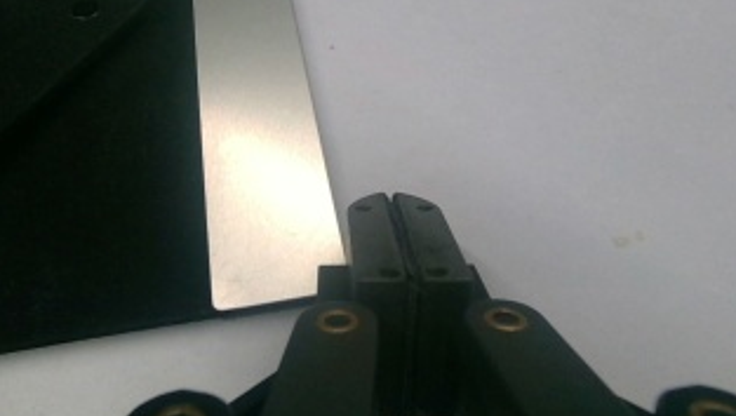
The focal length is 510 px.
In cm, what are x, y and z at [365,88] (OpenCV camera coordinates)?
(-0.1, -3.4, 14.2)

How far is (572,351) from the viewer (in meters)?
0.063

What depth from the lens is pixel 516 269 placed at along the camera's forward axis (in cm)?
11.8

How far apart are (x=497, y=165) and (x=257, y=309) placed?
0.069 meters

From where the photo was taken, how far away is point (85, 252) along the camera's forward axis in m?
0.095

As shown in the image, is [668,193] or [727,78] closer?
[668,193]

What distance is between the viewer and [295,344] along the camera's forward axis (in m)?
0.064

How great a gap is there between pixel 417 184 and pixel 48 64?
9.4cm

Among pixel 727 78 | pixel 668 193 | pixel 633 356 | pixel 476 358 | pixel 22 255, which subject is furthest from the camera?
pixel 727 78

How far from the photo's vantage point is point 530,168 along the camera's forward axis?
133mm

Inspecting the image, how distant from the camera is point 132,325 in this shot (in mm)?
105

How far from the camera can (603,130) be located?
141 millimetres

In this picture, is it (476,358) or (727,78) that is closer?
(476,358)

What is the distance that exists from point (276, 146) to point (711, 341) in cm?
10.8

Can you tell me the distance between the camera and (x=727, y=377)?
0.110 meters

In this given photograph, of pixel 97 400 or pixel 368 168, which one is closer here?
pixel 97 400

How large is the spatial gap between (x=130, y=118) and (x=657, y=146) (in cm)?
13.5

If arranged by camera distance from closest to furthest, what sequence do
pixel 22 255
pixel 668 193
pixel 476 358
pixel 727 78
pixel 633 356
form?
pixel 476 358
pixel 22 255
pixel 633 356
pixel 668 193
pixel 727 78

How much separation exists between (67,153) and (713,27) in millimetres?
190

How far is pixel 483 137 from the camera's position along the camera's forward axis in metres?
0.137

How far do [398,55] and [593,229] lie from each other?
0.235 feet

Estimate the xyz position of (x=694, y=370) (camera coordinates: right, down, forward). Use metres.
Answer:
(0.068, 0.034, 0.110)

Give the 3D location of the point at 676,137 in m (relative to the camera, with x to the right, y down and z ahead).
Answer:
(0.084, -0.019, 0.142)
